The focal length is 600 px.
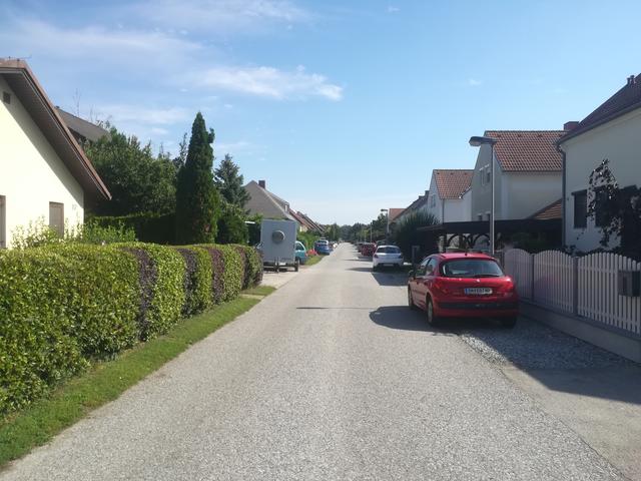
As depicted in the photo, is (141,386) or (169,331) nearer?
(141,386)

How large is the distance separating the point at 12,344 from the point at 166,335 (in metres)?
5.09

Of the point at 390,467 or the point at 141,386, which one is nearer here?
the point at 390,467

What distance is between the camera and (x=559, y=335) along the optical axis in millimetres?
11141

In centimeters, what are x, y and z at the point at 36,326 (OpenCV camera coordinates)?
(-275, 83, 578)

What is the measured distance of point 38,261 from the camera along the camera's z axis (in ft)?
19.6

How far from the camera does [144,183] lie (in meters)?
30.9

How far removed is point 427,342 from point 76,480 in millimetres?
7258

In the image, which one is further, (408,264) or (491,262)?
(408,264)

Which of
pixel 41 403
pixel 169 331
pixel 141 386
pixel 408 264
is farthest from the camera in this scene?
pixel 408 264

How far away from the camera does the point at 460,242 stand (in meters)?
30.4

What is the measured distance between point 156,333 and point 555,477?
720 centimetres

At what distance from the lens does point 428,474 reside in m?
4.41

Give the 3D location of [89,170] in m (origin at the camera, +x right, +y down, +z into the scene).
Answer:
(-6.41, -1.93, 16.58)

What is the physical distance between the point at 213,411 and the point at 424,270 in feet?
28.7

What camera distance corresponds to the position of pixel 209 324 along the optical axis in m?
12.1

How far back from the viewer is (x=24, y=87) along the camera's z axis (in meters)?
13.7

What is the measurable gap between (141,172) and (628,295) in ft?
86.6

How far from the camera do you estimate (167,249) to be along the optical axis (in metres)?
10.8

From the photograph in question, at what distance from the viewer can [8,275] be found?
17.8 feet

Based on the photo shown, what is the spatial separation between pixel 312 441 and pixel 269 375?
2676 mm

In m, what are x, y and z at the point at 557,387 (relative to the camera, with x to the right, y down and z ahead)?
(2.87, 1.78, 7.24)

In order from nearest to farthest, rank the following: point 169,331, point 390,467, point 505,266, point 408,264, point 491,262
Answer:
point 390,467 → point 169,331 → point 491,262 → point 505,266 → point 408,264
